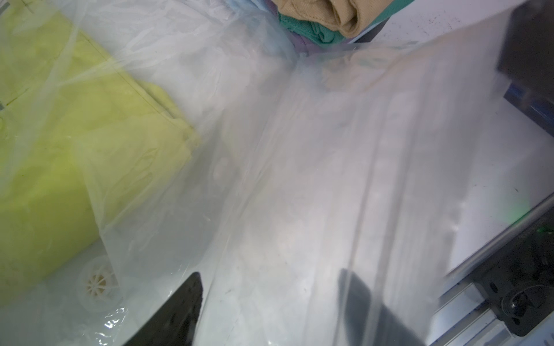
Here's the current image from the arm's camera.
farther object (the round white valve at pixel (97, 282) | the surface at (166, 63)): the surface at (166, 63)
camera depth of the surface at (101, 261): 22 cm
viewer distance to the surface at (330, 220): 24 cm
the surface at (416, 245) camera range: 23 cm
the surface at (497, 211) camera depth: 24 cm
